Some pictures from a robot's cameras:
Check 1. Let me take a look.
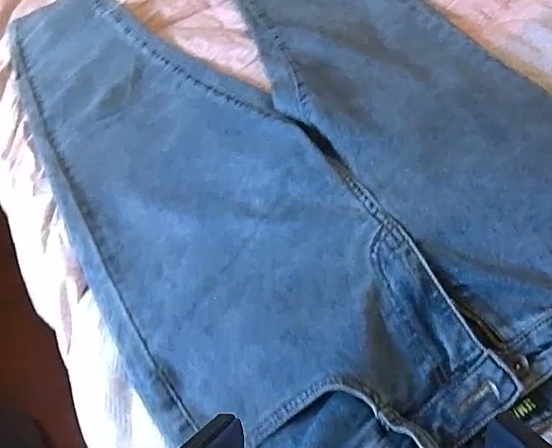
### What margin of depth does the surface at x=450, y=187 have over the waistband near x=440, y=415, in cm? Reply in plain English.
Looks like 8.7 centimetres.

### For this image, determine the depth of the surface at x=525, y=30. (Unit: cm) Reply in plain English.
58.7 centimetres or so.

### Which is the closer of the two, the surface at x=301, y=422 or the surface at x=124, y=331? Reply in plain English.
The surface at x=301, y=422 sits closer.

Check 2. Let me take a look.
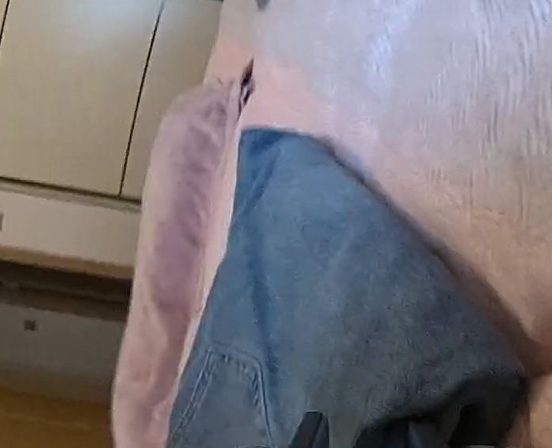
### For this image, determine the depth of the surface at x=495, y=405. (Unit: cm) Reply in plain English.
It's about 12.3 centimetres away.

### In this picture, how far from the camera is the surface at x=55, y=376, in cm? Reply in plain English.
About 361.5 centimetres.

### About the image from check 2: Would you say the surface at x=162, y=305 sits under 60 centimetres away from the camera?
No.

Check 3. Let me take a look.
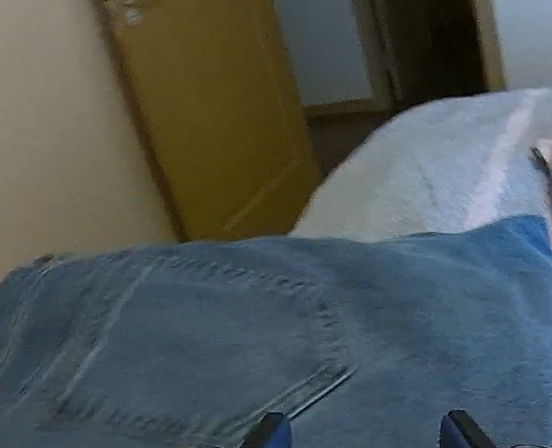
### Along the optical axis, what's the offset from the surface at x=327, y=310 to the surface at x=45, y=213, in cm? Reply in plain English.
The surface at x=45, y=213 is farther by 106.4 centimetres.

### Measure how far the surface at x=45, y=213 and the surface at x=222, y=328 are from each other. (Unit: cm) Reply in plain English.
Around 118.8 centimetres, point to point.

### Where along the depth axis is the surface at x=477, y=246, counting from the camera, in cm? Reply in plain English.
I'd say 29.5 centimetres.

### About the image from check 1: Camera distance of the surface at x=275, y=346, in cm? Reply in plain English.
40.2 centimetres from the camera.

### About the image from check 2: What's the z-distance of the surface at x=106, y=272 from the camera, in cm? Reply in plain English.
251.7 centimetres or so.

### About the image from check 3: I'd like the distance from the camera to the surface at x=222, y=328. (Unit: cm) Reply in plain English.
25.9 centimetres or so.

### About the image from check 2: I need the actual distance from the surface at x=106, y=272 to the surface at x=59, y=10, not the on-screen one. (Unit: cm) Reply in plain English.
It comes to 114.3 centimetres.

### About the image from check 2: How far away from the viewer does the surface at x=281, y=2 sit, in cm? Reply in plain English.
Approximately 64.9 centimetres.

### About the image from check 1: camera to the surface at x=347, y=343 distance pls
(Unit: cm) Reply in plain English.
It's roughly 39.0 centimetres from the lens.

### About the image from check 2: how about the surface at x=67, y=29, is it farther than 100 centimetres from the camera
Yes.

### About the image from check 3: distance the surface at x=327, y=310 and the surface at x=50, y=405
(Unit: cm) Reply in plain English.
13.3 centimetres

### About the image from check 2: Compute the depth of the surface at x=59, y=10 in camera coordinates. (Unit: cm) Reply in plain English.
216.6 centimetres, roughly.

